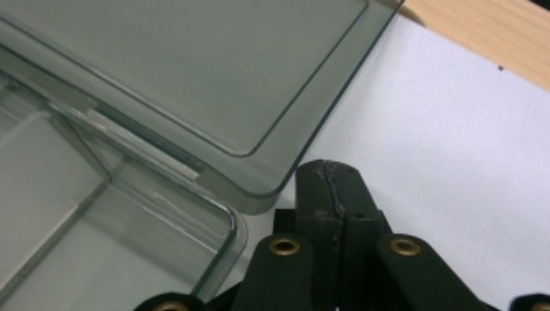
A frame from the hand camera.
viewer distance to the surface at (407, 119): 14.1 centimeters
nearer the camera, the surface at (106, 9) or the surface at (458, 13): the surface at (106, 9)
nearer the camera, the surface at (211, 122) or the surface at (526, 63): the surface at (211, 122)
